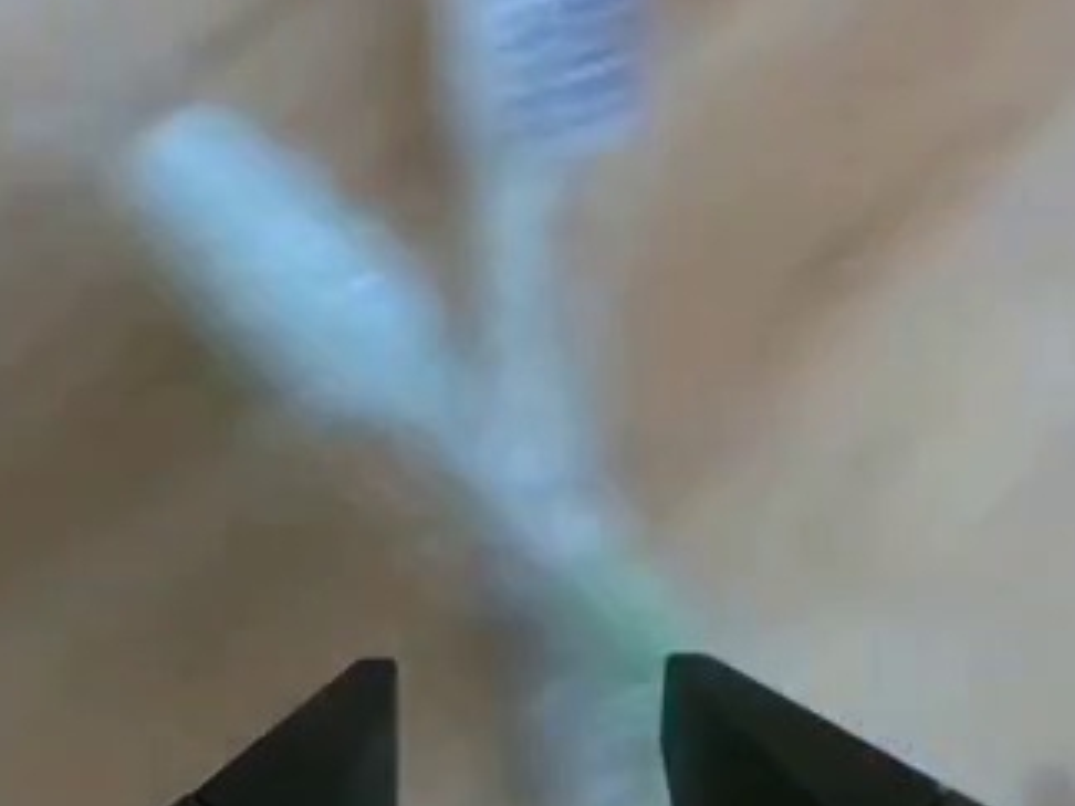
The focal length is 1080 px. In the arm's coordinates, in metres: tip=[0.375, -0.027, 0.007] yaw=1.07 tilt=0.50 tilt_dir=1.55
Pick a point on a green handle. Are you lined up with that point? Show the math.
Green handle: pixel (625, 618)
Where the gripper would land: (473, 645)
Offset right in the image ≈ 0.021 m
Offset up in the image ≈ 0.000 m
Image right, in the arm's axes = (cos(yaw), sin(yaw)) = (cos(1.07), sin(1.07)) = (0.480, 0.877)
Image up, in the arm's axes = (-sin(yaw), cos(yaw)) = (-0.877, 0.480)
Move = offset right * image right + offset up * image up = 0.021 * (0.480, 0.877) + 0.000 * (-0.877, 0.480) = (0.010, 0.018) m
Goal = tip + move = (0.375, -0.027) + (0.010, 0.018) = (0.385, -0.009) m
Length of the move = sqrt(0.010^2 + 0.018^2) = 0.021 m
Lined up (within 0.02 m)? 0.021 >= 0.02, so no
